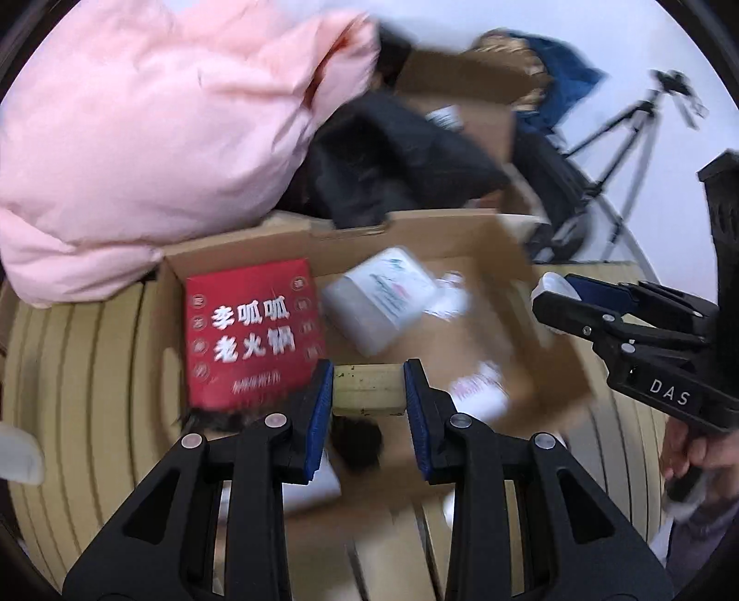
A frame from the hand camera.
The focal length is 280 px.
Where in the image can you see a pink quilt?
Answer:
153,125
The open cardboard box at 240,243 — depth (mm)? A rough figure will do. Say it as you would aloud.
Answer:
One hundred ninety-six millimetres
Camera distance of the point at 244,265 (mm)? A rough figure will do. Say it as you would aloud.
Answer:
Two hundred twelve millimetres
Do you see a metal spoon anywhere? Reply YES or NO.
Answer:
NO
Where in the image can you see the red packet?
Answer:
252,331
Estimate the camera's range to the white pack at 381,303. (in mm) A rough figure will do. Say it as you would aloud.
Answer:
Two hundred nine millimetres
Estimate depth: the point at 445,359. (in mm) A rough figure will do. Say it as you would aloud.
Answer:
Two hundred forty-one millimetres
